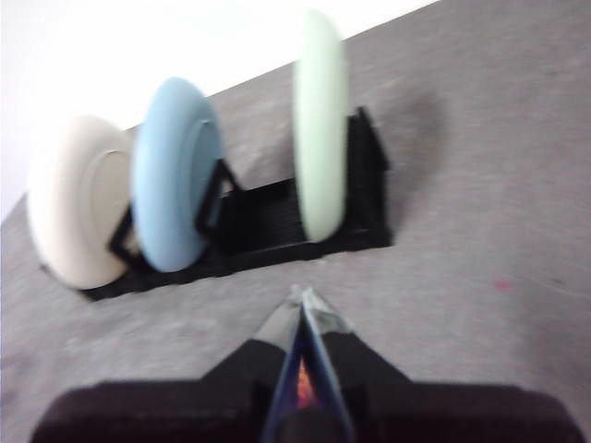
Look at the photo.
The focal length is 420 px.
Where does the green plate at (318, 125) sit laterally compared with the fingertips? 1.1 cm to the right
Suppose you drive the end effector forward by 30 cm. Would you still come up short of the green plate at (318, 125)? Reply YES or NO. NO
